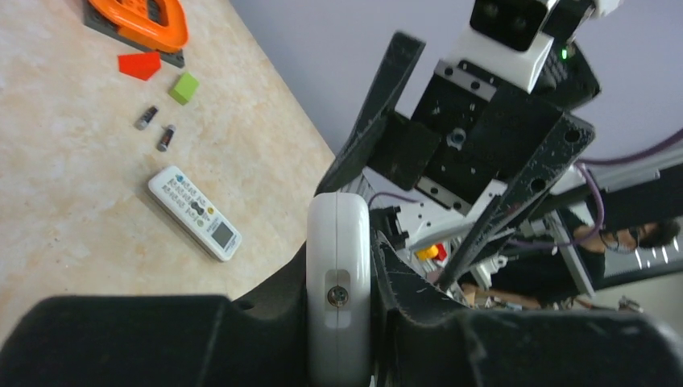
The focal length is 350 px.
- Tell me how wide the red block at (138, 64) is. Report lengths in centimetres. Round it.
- Close to 3 centimetres.
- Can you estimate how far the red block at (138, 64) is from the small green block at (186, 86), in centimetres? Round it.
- ~7 centimetres
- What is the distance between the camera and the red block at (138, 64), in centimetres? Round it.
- 44 centimetres or so.
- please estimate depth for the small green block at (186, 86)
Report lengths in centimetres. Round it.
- Looks like 50 centimetres.
